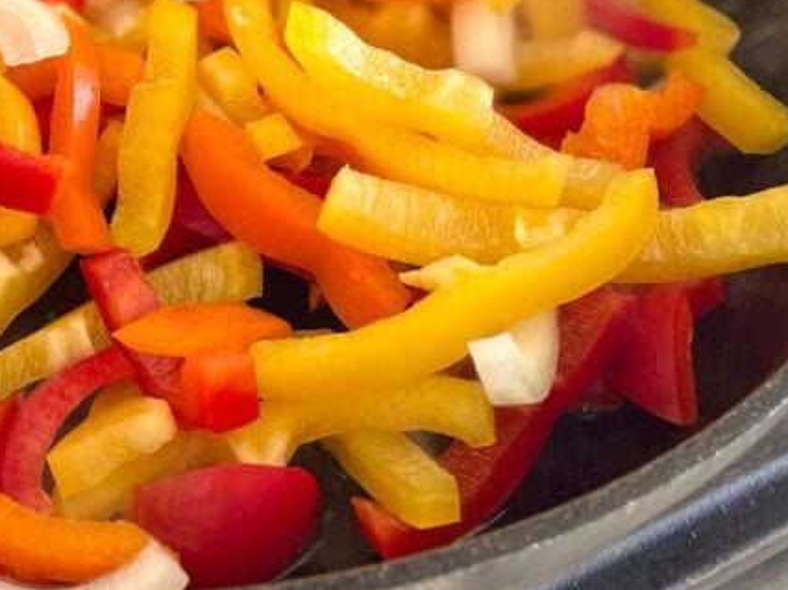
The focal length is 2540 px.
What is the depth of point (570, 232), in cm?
46.4
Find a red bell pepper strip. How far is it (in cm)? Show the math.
Pixel: (511, 431)
Edges: (391, 557), (633, 298)
Size in the image = sqrt((633 - 391)^2 + (557 - 298)^2) = 354 px
Physical size ≈ 6.5 cm
Depth = focal length * physical size / size in the image = 2540 * 6.5 / 354 = 46.6 cm
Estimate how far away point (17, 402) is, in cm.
46.9
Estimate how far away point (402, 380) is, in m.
0.457
